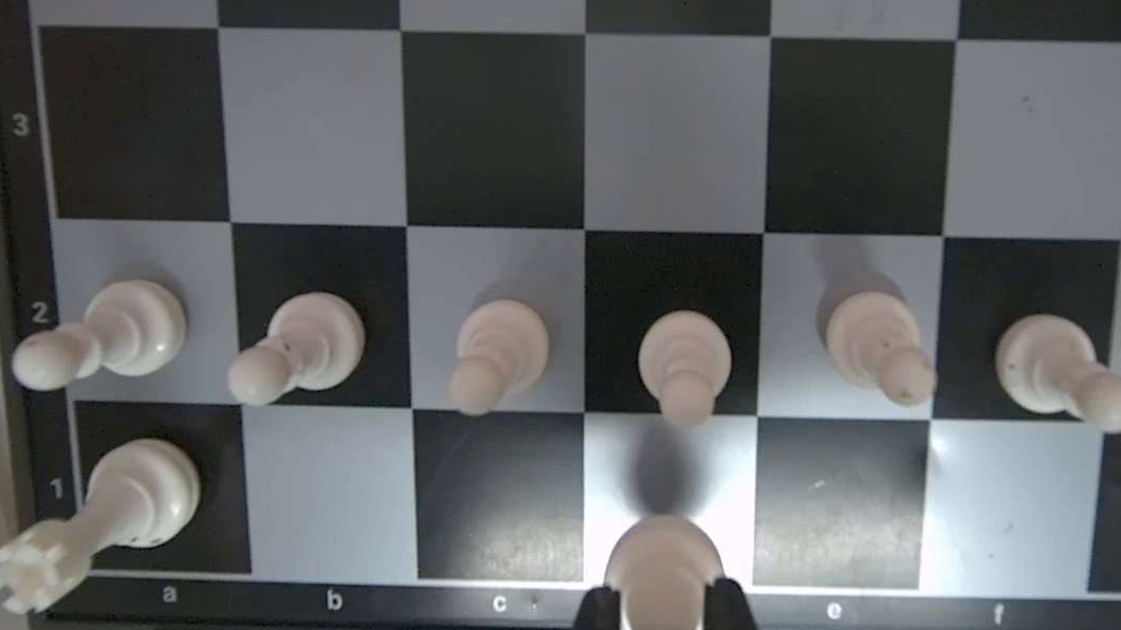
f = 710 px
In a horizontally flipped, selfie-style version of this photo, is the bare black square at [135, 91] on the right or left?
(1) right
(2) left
(1) right

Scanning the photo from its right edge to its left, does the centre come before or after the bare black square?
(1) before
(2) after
(1) before

